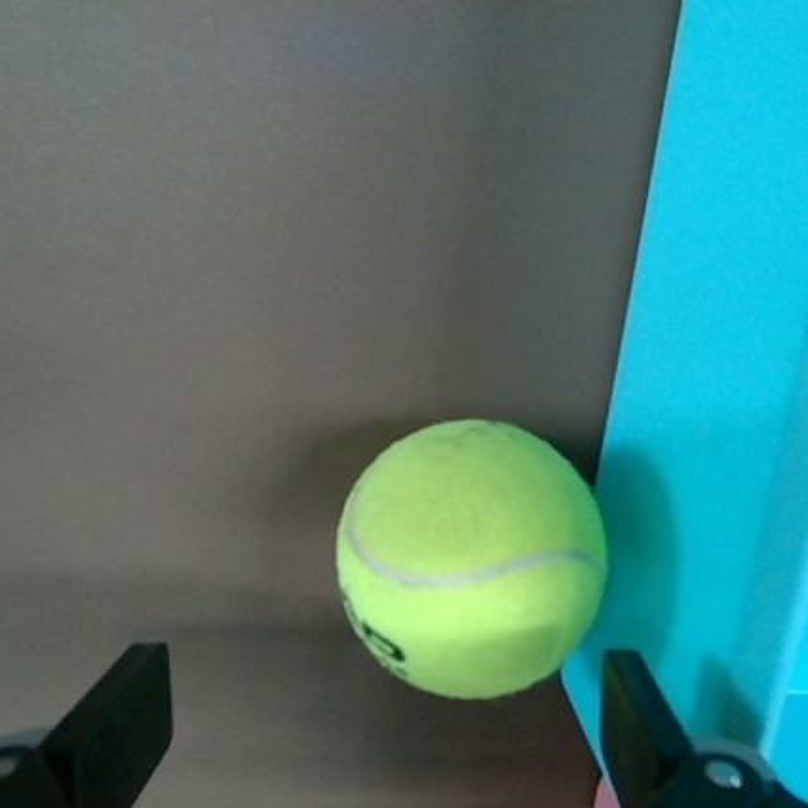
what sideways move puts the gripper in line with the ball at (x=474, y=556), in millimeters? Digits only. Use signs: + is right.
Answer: 18
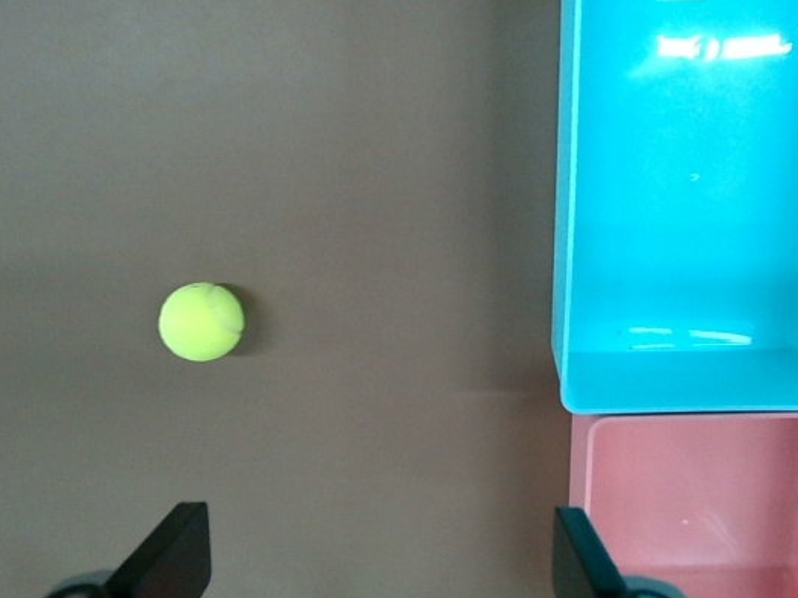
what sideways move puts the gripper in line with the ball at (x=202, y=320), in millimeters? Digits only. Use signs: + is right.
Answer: -169
